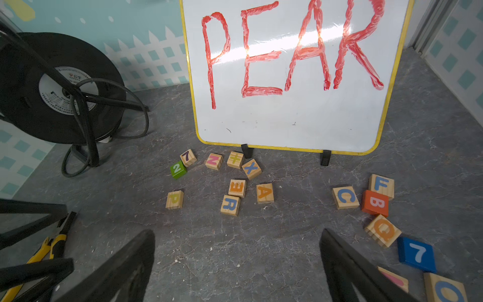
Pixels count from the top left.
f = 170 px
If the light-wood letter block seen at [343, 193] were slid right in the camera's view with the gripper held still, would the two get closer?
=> no
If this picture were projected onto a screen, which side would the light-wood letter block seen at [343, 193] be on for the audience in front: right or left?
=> right
